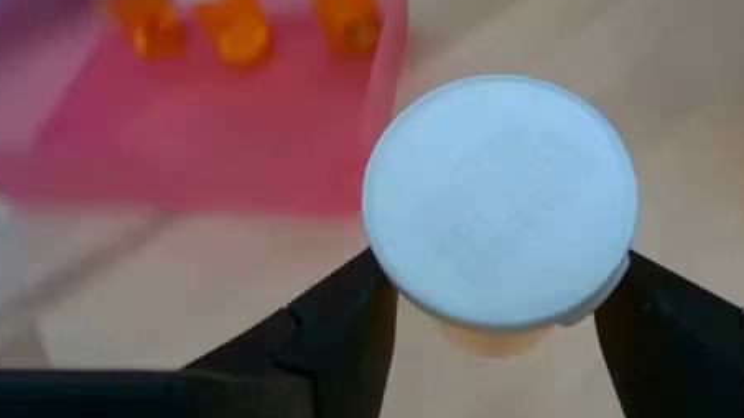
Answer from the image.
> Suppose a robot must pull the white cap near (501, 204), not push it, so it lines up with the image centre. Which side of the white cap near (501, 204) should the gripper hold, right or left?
left
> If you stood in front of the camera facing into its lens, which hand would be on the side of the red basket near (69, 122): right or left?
right
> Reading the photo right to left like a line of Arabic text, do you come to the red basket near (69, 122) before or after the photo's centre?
after
